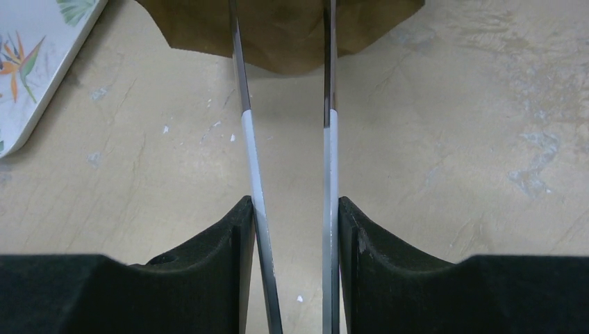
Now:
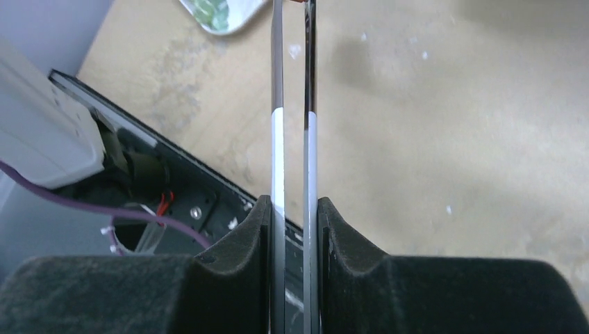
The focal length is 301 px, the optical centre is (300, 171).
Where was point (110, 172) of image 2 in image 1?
moved
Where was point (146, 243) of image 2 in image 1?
out of view
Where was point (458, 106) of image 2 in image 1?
[279, 186]
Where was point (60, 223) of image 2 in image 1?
out of view
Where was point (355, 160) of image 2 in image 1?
hidden
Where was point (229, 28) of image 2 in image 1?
[6, 147]
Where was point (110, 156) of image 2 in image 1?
moved
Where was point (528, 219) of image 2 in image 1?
hidden
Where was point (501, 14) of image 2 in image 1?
[293, 81]
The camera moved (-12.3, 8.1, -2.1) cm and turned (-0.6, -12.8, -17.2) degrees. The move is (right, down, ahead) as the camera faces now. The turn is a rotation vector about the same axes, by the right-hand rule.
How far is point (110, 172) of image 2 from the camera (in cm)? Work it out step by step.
Match in image 1: it moved, so can't triangulate
Depth by eye ≈ 28.4 cm
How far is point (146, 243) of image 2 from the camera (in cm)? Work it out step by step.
Match in image 1: out of view, so can't triangulate
Depth by eye ≈ 39.9 cm
